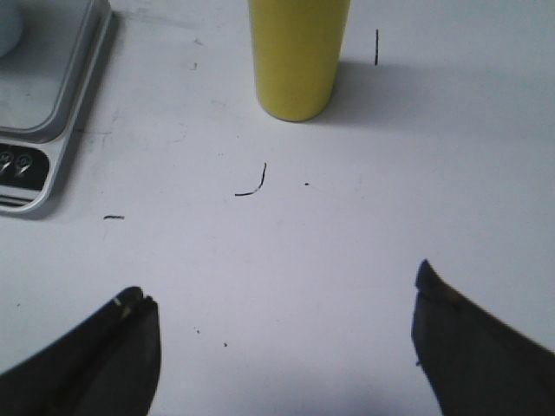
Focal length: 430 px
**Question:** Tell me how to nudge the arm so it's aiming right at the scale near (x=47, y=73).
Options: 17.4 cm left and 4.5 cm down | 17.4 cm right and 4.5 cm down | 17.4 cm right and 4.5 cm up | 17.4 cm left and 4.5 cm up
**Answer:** 17.4 cm left and 4.5 cm up

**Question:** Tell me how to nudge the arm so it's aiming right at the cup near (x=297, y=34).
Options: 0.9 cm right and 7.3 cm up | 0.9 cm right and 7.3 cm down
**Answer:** 0.9 cm right and 7.3 cm up

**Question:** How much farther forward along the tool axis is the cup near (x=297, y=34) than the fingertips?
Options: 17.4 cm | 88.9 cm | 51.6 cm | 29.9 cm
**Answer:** 17.4 cm

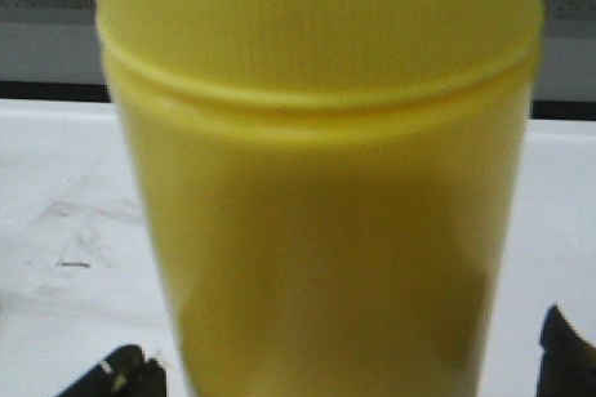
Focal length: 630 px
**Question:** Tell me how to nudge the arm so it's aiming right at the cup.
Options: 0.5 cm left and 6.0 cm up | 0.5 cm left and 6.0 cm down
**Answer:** 0.5 cm left and 6.0 cm up

